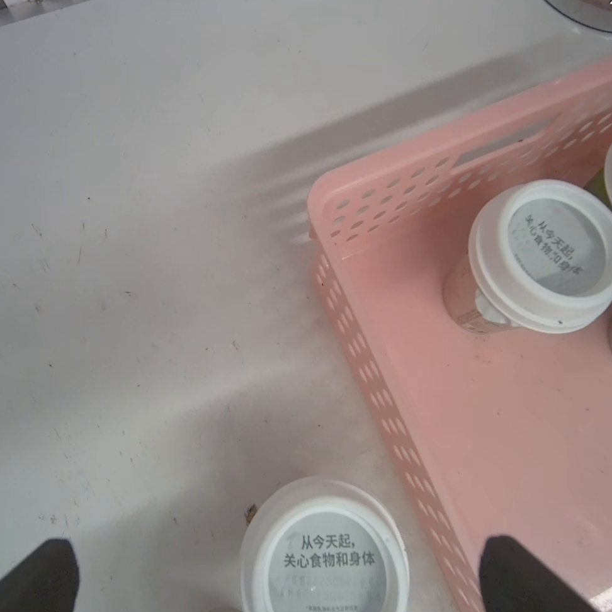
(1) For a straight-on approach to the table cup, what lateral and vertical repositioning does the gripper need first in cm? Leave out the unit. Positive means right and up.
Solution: [3.3, -8.6]
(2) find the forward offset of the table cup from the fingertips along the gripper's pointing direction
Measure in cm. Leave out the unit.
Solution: 4.8
